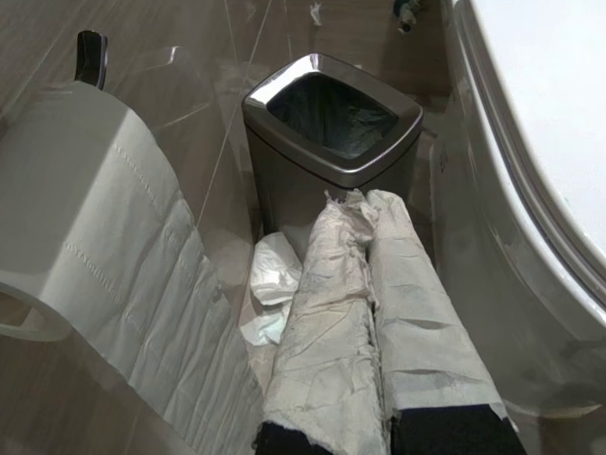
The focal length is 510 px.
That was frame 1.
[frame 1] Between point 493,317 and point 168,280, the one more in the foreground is point 168,280.
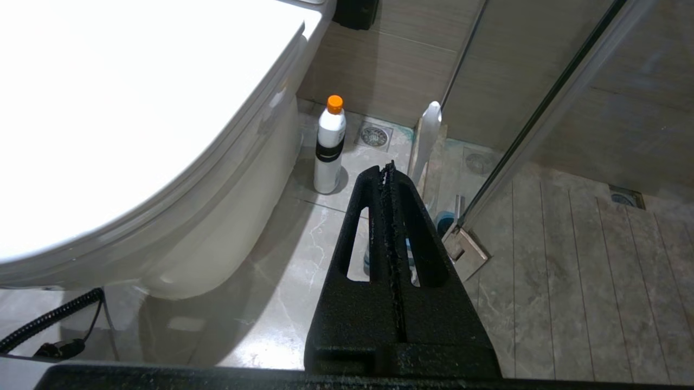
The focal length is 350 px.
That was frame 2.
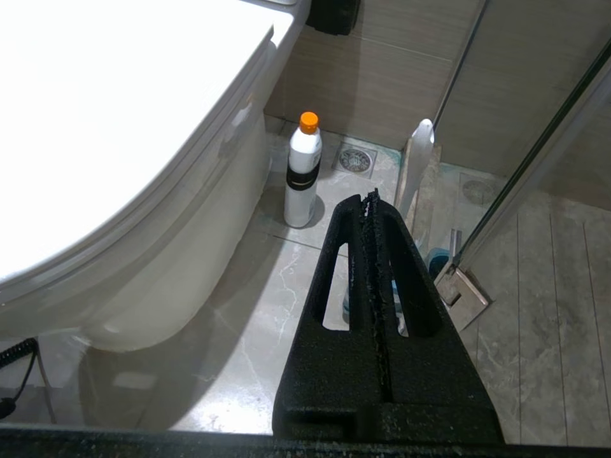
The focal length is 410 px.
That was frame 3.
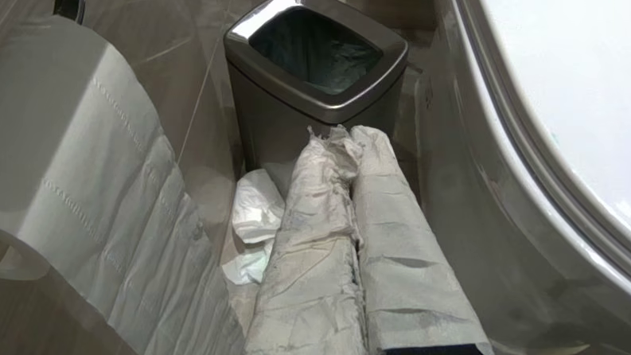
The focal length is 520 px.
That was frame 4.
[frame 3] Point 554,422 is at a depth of sixty-nine centimetres.
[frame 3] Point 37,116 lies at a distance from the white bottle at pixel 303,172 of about forty-two centimetres.
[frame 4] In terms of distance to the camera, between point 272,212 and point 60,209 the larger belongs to point 272,212.
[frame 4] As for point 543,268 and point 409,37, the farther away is point 409,37.
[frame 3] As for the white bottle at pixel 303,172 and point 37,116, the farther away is the white bottle at pixel 303,172.
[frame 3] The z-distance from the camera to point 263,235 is eighty-eight centimetres.
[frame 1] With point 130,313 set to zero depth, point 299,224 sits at fifty-seven centimetres.
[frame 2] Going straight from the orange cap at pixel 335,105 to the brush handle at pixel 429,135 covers twenty-six centimetres.
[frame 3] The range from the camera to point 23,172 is thirty-nine centimetres.
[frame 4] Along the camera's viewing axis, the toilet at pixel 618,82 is forty-five centimetres out.
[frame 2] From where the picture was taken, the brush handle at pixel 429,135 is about fifty-one centimetres away.
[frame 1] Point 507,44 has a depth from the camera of fifty-three centimetres.
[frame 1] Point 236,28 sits seventy-five centimetres from the camera.
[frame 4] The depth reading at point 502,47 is forty-eight centimetres.
